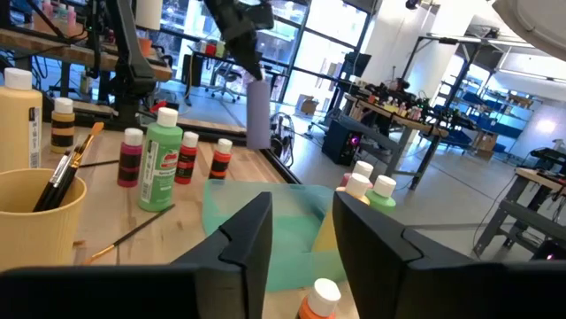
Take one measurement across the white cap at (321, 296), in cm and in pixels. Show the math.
Real size ≈ 2.4 cm
Endpoints: (311, 291), (336, 303)
Size in the image = √((336 - 311)² + (303 - 291)²) = 28 px
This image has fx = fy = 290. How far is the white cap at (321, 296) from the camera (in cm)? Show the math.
Depth = focal length · real size / size in the image = 290 · 2.4 / 28 = 24.9 cm
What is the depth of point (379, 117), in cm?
362.1
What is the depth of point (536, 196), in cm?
259.8
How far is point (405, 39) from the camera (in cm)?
496.5
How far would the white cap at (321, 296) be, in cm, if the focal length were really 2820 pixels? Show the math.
Depth = focal length · real size / size in the image = 2820 · 2.4 / 28 = 241.7 cm
